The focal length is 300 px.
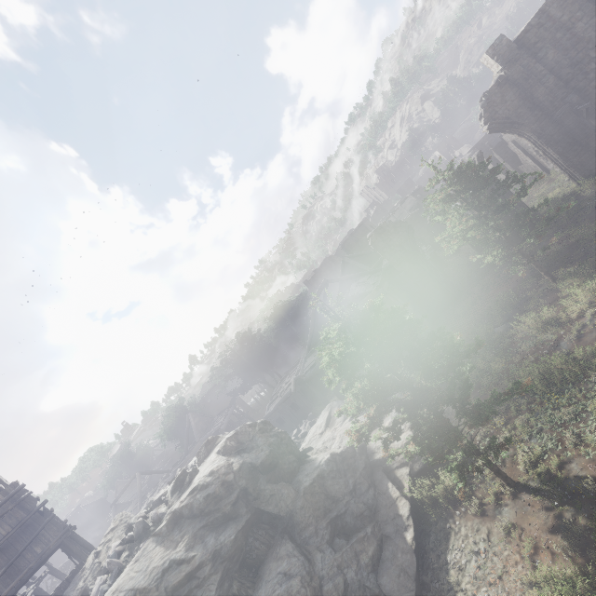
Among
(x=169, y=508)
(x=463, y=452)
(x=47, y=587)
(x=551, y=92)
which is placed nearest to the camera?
(x=463, y=452)

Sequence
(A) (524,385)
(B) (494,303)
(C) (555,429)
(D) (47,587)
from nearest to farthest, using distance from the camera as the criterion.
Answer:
1. (A) (524,385)
2. (C) (555,429)
3. (B) (494,303)
4. (D) (47,587)

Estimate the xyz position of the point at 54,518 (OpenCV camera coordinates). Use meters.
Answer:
(-13.15, 11.89, 16.09)

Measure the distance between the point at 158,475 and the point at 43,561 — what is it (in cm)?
4231

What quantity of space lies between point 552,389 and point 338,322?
8032 mm

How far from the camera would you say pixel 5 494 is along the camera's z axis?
1575cm

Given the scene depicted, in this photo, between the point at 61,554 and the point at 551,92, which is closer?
the point at 551,92

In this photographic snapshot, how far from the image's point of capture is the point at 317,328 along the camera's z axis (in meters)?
24.8

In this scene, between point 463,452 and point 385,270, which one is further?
point 385,270

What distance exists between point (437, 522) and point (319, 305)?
15.6m

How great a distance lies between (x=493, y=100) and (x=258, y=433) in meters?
26.3

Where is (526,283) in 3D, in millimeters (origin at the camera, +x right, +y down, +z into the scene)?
(13126, -829, 17109)

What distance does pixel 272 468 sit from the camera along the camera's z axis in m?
13.0

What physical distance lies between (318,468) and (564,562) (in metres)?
7.93

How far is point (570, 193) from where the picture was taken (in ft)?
71.6

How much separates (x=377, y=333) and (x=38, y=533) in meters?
20.3

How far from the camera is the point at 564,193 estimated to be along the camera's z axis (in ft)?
74.7

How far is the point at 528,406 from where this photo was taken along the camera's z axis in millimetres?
10711

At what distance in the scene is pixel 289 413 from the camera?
31.0 meters

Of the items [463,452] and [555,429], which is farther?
[555,429]

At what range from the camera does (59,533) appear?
15859 millimetres

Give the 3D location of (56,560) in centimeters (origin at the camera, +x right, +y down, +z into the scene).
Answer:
(-4389, 4761, 5412)

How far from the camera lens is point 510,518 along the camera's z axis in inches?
331
